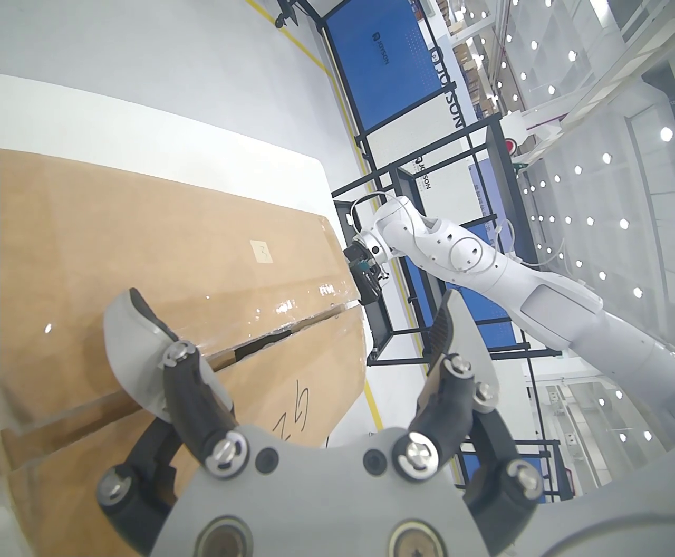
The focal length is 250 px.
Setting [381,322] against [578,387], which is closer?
[381,322]

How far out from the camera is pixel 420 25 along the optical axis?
2.326 metres

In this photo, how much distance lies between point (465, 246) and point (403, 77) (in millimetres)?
3023

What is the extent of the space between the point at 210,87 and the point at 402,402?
2667 mm

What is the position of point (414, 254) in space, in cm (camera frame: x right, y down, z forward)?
(16.8, -5.2, 45.9)

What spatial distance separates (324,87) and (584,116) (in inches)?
148.52

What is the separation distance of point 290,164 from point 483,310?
2.703 meters

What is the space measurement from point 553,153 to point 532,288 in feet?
16.640

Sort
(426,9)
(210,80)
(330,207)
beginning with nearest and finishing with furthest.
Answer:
(330,207) → (210,80) → (426,9)

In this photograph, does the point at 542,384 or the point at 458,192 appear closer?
the point at 458,192

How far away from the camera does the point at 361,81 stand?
8.979 ft

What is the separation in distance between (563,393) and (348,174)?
4546 mm

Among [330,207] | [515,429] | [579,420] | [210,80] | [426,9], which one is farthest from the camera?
[579,420]

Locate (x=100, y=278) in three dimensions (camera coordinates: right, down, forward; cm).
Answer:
(-10.5, -0.2, 11.5)

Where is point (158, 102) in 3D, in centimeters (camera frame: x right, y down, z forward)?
(-68.4, -75.4, 99.7)

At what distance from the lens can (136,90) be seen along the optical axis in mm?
928

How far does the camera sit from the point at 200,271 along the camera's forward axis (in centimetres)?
16.3

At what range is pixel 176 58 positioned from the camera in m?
1.111

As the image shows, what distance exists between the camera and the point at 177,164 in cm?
34.4

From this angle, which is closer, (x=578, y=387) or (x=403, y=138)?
(x=403, y=138)

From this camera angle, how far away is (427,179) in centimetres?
271.2

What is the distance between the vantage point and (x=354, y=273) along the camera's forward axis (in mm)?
380

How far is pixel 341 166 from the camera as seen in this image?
2.425m
